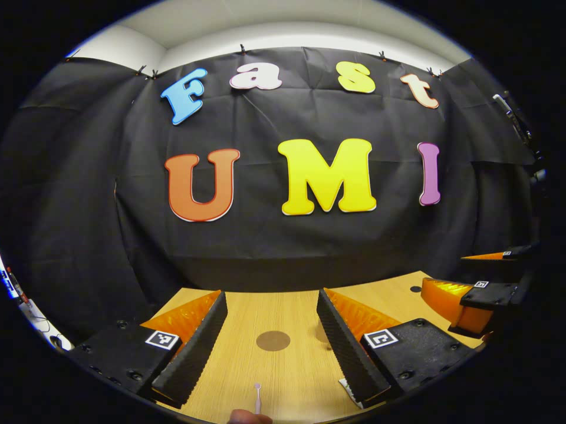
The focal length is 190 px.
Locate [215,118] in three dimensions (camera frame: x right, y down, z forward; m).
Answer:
(-0.236, -0.381, 0.555)

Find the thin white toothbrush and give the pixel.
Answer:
(258, 401)

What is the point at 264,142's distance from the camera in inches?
22.62

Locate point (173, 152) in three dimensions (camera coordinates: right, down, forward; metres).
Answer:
(-0.396, -0.249, 0.561)

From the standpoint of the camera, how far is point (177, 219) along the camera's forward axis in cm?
57.6

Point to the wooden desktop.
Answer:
[300, 377]

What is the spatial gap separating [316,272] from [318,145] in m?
0.495

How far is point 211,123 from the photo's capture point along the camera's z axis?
555 mm

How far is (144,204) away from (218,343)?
0.583 metres

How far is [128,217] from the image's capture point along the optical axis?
1.807 ft

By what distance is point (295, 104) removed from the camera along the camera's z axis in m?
0.572

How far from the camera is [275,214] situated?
592 millimetres

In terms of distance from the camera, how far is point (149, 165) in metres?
0.554

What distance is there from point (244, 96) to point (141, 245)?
0.762 m

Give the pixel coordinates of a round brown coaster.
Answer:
(273, 340)

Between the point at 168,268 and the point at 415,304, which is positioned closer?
the point at 415,304

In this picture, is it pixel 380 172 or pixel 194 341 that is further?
pixel 380 172

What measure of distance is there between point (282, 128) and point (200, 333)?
2.126ft

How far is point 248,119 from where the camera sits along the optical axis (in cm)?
56.6

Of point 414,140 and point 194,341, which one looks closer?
point 194,341
